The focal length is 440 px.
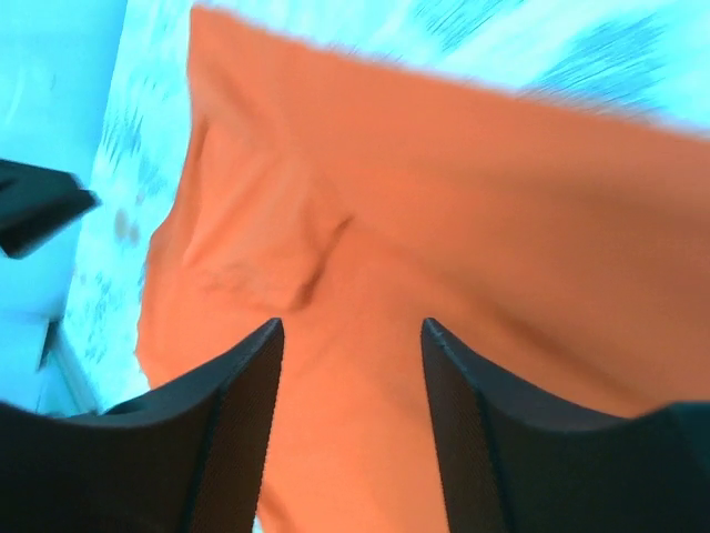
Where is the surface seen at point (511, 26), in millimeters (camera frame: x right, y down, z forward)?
(78, -122, 215)

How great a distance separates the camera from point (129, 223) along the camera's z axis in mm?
488

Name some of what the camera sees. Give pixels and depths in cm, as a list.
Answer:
- shirt (444,222): 23.2 cm

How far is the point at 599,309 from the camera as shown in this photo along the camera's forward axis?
18.8 cm

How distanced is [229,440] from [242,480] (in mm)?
16

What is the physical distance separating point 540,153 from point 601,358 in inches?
3.77

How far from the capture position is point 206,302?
1.249 feet

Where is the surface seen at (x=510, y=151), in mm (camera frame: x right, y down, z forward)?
(75, -58, 209)

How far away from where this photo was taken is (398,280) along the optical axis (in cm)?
25.2

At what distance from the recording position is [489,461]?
0.075 meters

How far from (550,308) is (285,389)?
191 millimetres

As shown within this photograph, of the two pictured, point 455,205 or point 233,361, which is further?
point 455,205

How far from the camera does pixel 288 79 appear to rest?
0.316 metres

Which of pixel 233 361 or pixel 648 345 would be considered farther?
pixel 648 345

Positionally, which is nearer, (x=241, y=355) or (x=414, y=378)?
(x=241, y=355)

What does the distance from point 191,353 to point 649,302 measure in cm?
35.0

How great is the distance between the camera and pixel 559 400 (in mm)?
79

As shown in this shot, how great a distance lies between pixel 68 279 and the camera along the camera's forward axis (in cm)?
63.1
